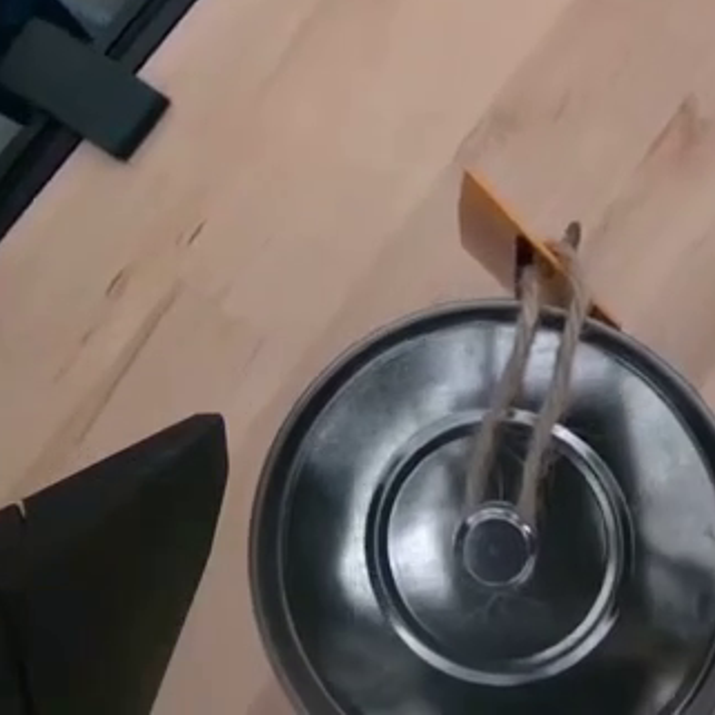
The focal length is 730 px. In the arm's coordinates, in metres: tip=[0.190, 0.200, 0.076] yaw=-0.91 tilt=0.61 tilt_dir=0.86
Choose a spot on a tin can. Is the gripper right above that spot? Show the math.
Tin can: pixel (442, 606)
Going straight down, the gripper lands at: (491, 445)
Offset right in the picture ≈ -0.007 m
Offset up in the picture ≈ -0.022 m
Picture right, in the arm's axes = (cos(yaw), sin(yaw)) = (cos(-0.91), sin(-0.91)) = (0.614, -0.790)
Picture up, in the arm's axes = (-sin(yaw), cos(yaw)) = (0.790, 0.614)
Move = offset right × picture right + offset up × picture up = -0.007 × (0.614, -0.790) + (-0.022) × (0.790, 0.614) = (-0.022, -0.008) m
Goal = tip + move = (0.190, 0.200) + (-0.022, -0.008) = (0.168, 0.192) m
Distance to move = √((-0.022)² + (-0.008)²) = 0.023 m
Lined up (within 0.02 m)? 0.023 ≥ 0.02, so no
